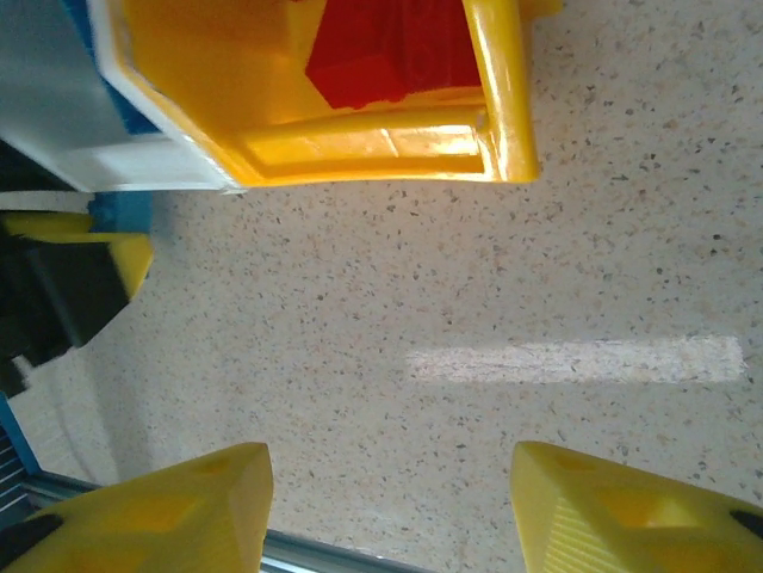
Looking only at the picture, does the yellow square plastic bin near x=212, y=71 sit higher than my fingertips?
Yes
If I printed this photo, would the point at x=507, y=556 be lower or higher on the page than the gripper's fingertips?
Lower
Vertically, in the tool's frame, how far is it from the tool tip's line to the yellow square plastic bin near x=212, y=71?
Up by 7.0 centimetres
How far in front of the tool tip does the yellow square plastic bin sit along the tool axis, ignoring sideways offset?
11.2 centimetres
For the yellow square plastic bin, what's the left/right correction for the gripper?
Left by 6.2 centimetres
